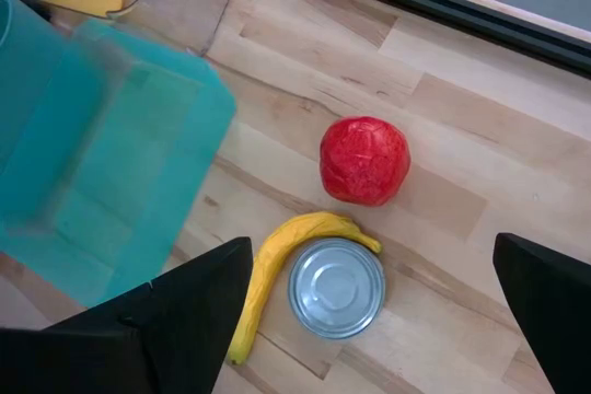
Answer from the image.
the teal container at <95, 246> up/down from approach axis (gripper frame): 14.3 centimeters down.
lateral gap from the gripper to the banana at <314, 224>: 4.0 centimeters left.
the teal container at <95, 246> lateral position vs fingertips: 30.4 centimeters left.
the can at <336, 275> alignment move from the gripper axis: 2.0 centimeters left and 11.8 centimeters down.
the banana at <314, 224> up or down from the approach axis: Down.
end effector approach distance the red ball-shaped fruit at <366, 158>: 17.4 centimeters.
